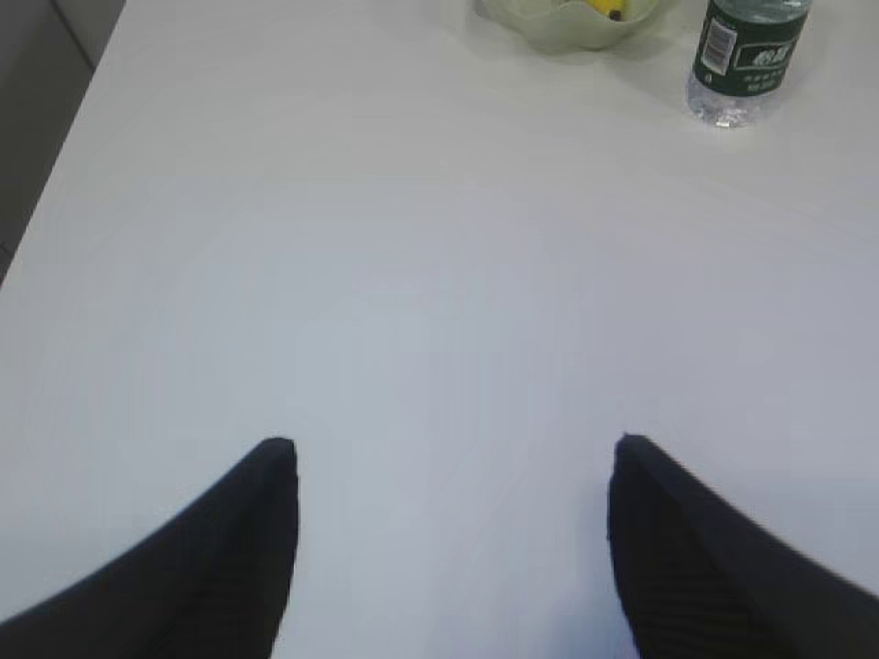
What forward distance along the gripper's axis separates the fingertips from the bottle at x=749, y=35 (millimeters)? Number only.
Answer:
348
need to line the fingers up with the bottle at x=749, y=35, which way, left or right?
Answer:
right
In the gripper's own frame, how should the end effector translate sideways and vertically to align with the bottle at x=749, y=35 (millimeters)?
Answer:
right: 184 and up: 79
